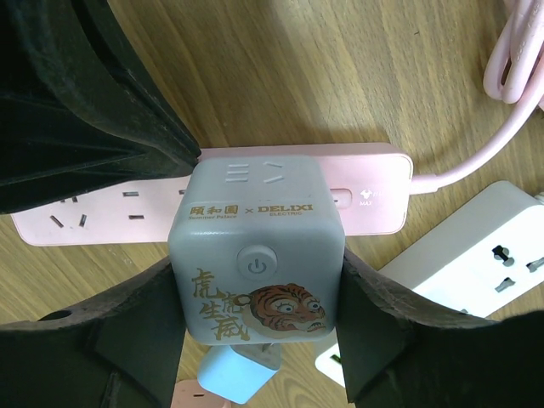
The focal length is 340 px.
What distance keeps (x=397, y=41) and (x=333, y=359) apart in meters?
0.182

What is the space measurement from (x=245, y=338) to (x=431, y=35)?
0.519 feet

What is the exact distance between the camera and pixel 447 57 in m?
0.161

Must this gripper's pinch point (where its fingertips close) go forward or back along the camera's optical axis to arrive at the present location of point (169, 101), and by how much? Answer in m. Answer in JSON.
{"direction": "forward", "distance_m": 0.021}

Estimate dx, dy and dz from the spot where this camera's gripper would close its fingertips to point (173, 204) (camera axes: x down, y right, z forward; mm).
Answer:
(-20, -44, 17)

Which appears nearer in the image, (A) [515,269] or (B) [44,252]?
(A) [515,269]

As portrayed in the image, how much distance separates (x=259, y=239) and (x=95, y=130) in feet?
0.199

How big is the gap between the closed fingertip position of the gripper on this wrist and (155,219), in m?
0.059

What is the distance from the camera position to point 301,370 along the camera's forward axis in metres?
0.256

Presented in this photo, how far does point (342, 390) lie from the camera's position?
0.874 feet

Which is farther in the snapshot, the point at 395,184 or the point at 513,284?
the point at 513,284

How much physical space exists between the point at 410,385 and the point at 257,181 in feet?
0.260

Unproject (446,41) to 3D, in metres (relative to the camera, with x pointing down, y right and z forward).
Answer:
(-0.079, 0.082, 0.158)

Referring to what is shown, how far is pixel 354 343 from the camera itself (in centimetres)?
9.5

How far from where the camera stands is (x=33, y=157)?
0.324 ft

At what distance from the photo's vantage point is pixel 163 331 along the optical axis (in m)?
0.098

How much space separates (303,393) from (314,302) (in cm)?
19.4

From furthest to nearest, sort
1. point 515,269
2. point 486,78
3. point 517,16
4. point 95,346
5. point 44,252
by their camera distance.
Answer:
1. point 44,252
2. point 515,269
3. point 486,78
4. point 517,16
5. point 95,346

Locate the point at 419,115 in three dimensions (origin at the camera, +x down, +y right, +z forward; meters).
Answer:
(-0.047, 0.075, 0.173)

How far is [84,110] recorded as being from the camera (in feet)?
0.233

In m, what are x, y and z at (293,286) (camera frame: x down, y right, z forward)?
(0.026, 0.007, 0.111)

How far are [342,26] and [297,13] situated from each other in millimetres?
22

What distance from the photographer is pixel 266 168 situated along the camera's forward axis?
0.128 meters

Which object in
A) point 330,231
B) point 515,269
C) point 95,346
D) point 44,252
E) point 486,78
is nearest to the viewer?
point 95,346

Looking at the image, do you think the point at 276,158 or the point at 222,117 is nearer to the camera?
the point at 276,158

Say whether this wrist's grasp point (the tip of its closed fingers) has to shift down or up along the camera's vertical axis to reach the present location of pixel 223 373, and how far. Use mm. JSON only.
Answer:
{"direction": "down", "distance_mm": 90}

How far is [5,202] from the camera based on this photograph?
0.109 metres
